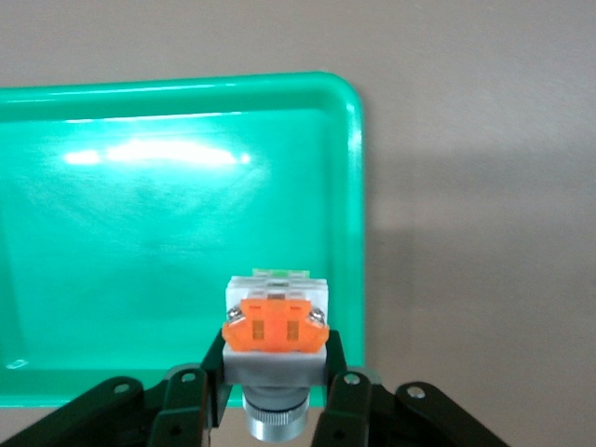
distant one of the white-grey button @ (x=274, y=326), the point at (x=434, y=351): The point at (x=434, y=351)
depth of the point at (x=286, y=360): 12 centimeters
the point at (x=568, y=69) camera distance: 26 centimeters
estimated depth of the point at (x=175, y=247): 29 centimeters
estimated depth of the point at (x=443, y=232): 29 centimeters
lens-to-point at (x=5, y=293) distance: 30 centimeters
